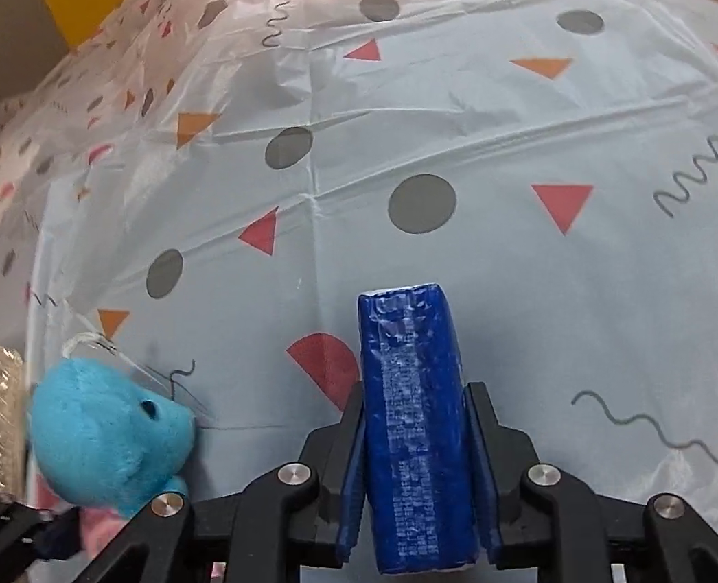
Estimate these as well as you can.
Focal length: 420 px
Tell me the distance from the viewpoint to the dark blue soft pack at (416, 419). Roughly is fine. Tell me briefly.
That's 93 millimeters.

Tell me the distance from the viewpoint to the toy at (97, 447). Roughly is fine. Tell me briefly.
That's 125 millimeters.

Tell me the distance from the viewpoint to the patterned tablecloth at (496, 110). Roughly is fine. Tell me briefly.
That's 193 millimeters.

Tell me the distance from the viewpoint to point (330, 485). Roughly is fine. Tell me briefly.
That's 77 millimeters.

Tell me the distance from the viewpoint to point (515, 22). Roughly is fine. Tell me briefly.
That's 220 millimeters.

